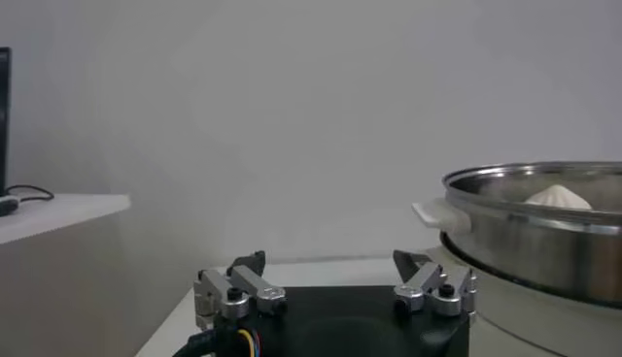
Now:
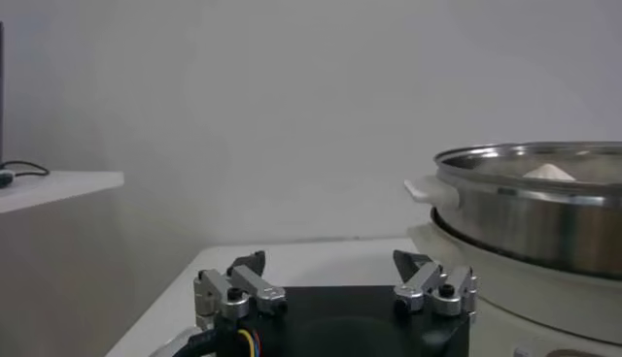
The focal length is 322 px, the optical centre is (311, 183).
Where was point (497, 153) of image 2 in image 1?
[505, 173]
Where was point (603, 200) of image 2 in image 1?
[617, 229]
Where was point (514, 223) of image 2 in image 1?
[527, 251]
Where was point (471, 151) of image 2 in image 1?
[480, 172]
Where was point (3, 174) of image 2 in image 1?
[8, 200]
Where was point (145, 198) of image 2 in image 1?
[149, 218]
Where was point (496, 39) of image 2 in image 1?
[497, 58]
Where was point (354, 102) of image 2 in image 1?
[357, 121]
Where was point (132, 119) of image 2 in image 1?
[137, 141]
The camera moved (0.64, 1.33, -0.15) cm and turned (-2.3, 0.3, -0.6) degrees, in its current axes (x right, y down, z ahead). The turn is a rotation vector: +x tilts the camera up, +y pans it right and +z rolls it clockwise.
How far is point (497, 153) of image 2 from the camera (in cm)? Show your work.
Match in image 1: (505, 173)
Lens distortion: small
Corrected for the turn = (505, 173) rotated by (2.3, -0.3, 0.6) degrees = (503, 162)
Parallax in y = 162 - 153 = 9 px, too small to triangulate
Depth ~ 45.8 cm
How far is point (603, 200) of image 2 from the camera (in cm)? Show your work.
Match in image 1: (617, 229)
Lens distortion: small
Corrected for the turn = (617, 229) rotated by (2.3, -0.3, 0.6) degrees = (612, 219)
Parallax in y = 219 - 200 = 19 px
Pixels from centre = 219 - 183 = 36 px
Depth = (focal length * move down - pixels from centre * move ahead) / parallax = (322 * 1.33 - 36 * (-0.15)) / 19 = (428.26 - (-5.4)) / 19 = 433.66 / 19 = 22.8 cm
